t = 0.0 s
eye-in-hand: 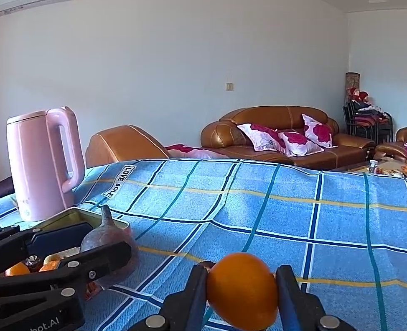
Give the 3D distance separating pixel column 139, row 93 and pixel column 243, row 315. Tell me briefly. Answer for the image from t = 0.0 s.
I get 2.5 metres.

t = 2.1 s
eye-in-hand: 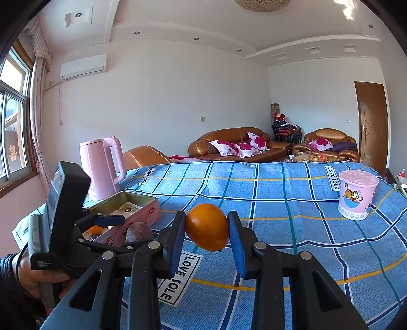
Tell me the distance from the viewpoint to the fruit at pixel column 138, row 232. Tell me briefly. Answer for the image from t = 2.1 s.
About 0.2 metres.

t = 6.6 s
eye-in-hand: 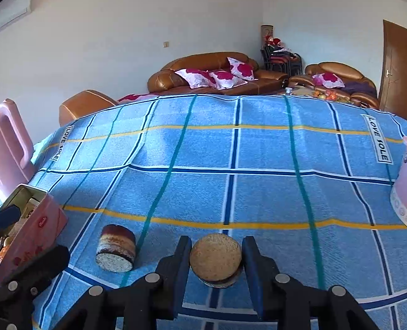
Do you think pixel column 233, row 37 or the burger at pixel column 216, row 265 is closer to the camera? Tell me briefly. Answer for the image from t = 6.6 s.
Closer: the burger at pixel column 216, row 265

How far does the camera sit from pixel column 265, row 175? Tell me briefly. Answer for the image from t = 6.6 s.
I'd estimate 0.2 metres.

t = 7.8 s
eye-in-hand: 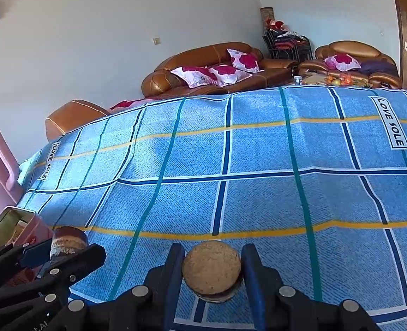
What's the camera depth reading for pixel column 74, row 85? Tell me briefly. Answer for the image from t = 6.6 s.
Around 1.7 metres.

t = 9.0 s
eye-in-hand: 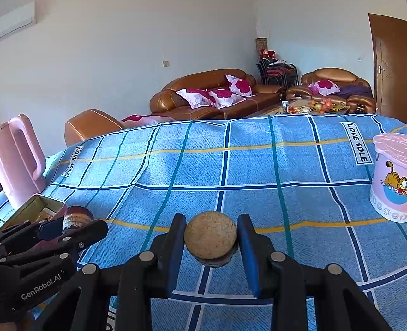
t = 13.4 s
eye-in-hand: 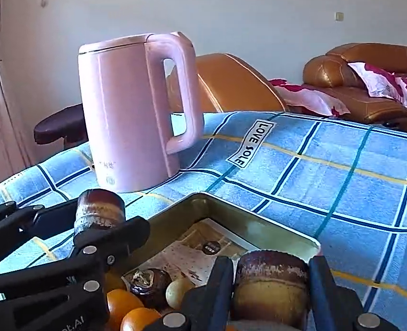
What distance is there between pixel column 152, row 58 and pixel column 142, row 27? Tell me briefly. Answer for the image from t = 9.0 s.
Just about 0.5 metres.

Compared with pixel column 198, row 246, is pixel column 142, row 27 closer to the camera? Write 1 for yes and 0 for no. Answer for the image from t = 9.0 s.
0

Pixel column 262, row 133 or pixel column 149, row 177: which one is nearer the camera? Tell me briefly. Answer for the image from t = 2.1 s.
The nearer one is pixel column 149, row 177.

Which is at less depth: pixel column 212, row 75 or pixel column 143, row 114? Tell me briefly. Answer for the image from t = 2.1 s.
Pixel column 143, row 114 is closest.

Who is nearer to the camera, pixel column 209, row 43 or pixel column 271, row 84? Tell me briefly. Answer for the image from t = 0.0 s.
Pixel column 209, row 43 is the nearer one.

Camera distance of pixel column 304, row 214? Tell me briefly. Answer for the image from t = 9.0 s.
Close to 0.2 metres.

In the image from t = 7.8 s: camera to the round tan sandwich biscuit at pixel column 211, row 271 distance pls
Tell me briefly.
Estimated at 0.1 metres.

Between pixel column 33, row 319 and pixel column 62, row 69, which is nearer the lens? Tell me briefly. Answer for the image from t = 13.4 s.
The nearer one is pixel column 33, row 319.

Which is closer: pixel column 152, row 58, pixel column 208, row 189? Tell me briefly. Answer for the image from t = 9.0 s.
It looks like pixel column 208, row 189 is nearer.

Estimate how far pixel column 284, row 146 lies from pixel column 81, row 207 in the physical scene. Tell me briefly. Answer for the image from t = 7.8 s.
Estimated: 0.3 metres.

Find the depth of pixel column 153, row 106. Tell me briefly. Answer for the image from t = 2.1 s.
That's 2.3 metres.

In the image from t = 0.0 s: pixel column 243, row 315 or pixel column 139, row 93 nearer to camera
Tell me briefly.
Looks like pixel column 243, row 315.

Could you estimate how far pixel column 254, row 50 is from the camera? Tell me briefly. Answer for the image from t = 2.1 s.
That's 2.8 metres.

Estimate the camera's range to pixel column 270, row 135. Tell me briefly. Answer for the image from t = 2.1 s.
4.0 metres, roughly.

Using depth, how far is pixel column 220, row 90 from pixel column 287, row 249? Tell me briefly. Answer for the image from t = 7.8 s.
I'd say 2.1 metres.

